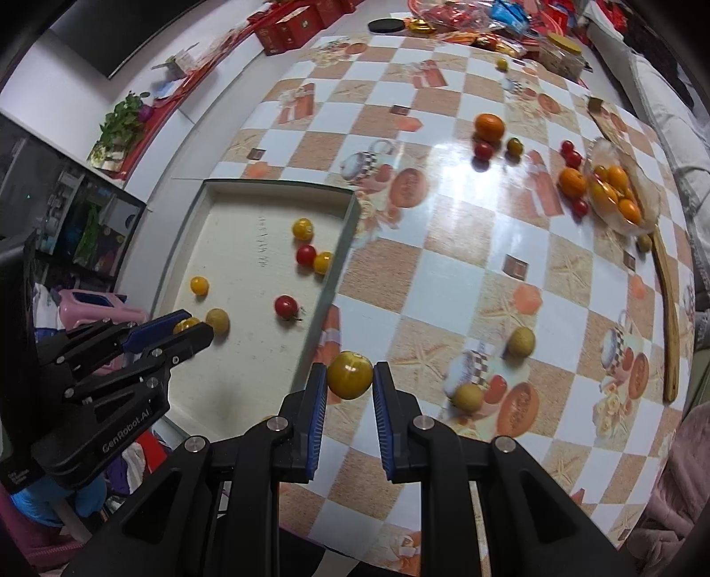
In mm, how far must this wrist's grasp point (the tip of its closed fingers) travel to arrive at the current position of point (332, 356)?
122

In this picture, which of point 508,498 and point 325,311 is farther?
point 325,311

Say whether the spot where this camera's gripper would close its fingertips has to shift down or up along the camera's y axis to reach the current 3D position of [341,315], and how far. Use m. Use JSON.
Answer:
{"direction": "up", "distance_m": 0.025}

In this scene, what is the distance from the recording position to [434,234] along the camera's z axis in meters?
0.249

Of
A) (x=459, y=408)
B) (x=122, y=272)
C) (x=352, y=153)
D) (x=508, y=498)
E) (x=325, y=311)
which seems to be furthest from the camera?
(x=122, y=272)

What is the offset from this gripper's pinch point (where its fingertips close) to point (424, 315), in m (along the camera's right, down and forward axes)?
(0.067, -0.025, 0.108)

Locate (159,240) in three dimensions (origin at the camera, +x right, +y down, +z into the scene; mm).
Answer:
(-958, -318, 1125)

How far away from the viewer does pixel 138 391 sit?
97mm

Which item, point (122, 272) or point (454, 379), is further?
point (122, 272)

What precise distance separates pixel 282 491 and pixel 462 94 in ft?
1.778

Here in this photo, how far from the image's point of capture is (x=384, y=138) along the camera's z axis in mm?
285

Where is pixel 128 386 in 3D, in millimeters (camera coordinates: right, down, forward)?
(-108, 41, 97)

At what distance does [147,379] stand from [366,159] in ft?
0.971

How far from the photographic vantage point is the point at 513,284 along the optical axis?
8.74 inches

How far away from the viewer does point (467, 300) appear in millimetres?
230

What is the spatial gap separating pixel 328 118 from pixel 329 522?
1.606 feet

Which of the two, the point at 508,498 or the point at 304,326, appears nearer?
the point at 508,498

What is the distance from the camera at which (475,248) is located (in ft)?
0.778

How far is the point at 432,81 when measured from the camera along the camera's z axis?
29.1 centimetres

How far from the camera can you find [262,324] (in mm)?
266

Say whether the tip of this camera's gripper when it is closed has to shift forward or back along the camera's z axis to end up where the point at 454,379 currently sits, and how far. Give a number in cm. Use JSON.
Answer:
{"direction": "forward", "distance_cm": 9.1}

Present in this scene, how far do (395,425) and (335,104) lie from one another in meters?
0.402

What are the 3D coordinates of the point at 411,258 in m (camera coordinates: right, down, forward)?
(0.059, -0.042, 0.250)

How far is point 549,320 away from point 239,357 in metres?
0.310

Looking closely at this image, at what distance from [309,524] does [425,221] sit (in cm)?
33.7

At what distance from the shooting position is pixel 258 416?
0.822 ft

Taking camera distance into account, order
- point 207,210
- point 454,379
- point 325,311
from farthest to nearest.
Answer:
point 207,210
point 325,311
point 454,379
